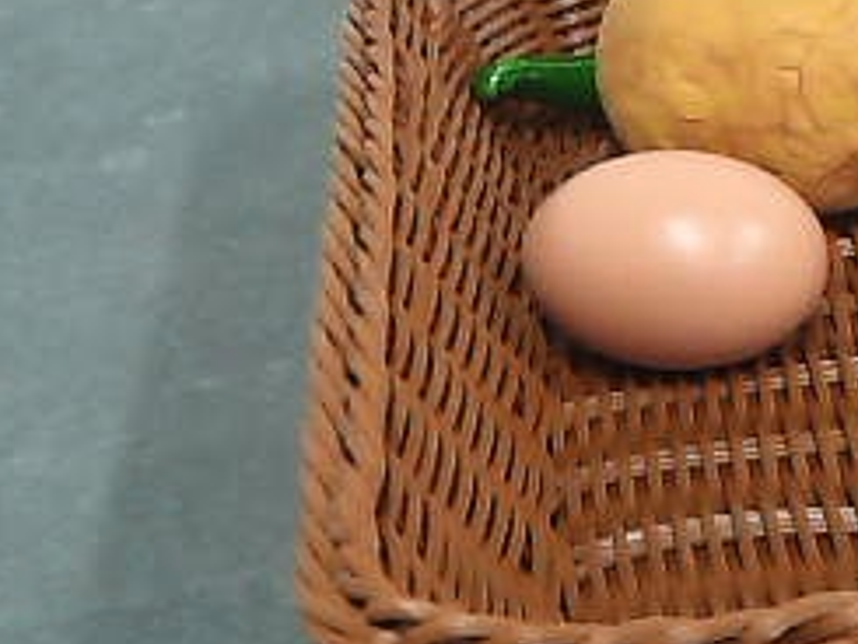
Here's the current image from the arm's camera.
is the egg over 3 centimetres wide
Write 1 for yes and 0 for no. 1
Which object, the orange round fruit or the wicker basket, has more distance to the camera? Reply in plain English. In this photo, of the orange round fruit and the wicker basket, the more distant one is the orange round fruit.
